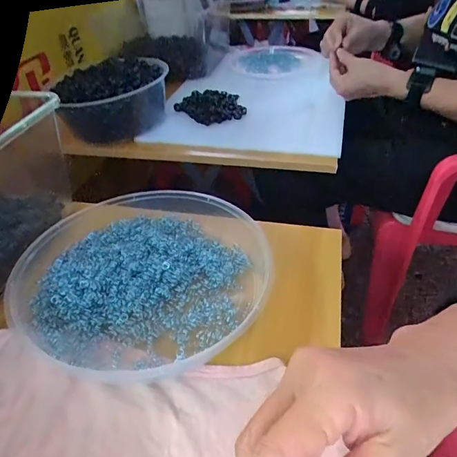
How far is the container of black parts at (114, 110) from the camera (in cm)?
75.3
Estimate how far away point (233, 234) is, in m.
0.361
